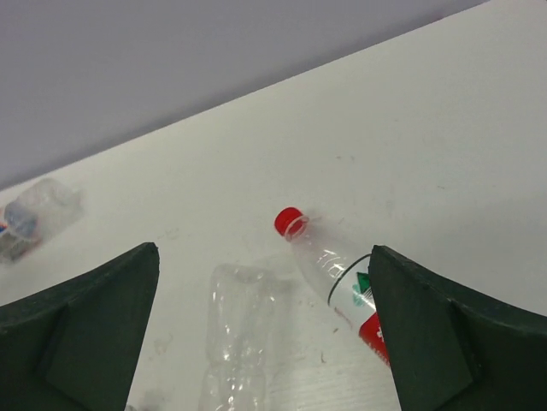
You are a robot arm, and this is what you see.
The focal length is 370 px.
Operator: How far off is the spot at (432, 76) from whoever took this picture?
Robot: 444 millimeters
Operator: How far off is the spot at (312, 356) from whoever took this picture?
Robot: 350 millimeters
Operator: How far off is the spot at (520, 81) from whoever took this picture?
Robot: 395 millimeters
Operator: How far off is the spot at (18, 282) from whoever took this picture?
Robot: 581 millimeters
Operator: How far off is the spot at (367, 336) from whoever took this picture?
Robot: 294 millimeters
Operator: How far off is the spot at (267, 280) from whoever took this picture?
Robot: 407 millimeters
